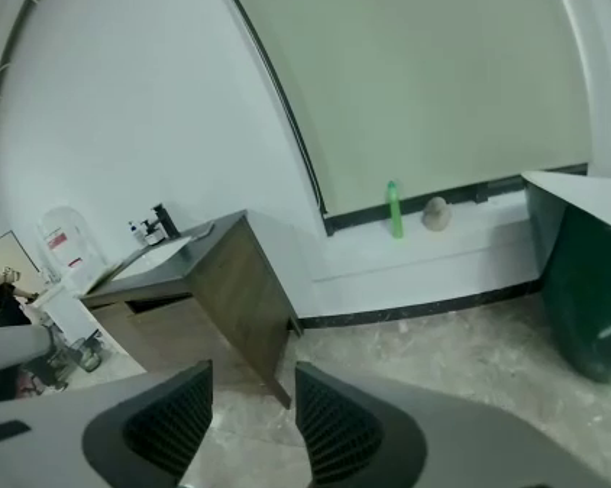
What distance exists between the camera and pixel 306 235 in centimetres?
93.8

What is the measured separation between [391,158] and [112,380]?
231.2 cm

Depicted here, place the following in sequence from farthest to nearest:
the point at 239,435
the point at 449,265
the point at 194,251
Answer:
the point at 449,265
the point at 239,435
the point at 194,251

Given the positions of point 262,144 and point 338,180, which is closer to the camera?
point 262,144

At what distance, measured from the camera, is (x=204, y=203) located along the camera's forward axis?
2.971 ft

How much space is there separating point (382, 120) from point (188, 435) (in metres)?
1.052

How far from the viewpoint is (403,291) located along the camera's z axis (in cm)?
103.1

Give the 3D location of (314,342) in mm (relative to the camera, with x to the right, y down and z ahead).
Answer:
(66, 526, 1124)

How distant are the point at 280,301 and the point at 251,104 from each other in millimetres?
851

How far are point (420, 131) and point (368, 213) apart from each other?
0.431 meters

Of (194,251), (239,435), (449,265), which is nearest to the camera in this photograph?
(194,251)

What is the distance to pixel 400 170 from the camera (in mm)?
943

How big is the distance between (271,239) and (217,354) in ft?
1.733

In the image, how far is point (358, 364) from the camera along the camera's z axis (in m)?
0.945

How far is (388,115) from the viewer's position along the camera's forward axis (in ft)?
2.755

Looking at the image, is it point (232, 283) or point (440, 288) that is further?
point (440, 288)

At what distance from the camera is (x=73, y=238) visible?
99.7 centimetres

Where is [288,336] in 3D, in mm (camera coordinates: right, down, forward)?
(-81, 537, 1204)

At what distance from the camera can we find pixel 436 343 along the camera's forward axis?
0.925 meters

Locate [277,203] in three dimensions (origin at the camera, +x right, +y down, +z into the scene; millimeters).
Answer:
(-111, -166, 879)

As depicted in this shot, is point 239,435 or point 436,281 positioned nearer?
point 239,435

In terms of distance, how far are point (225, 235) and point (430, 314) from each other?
1070mm

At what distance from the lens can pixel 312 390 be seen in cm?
9.5
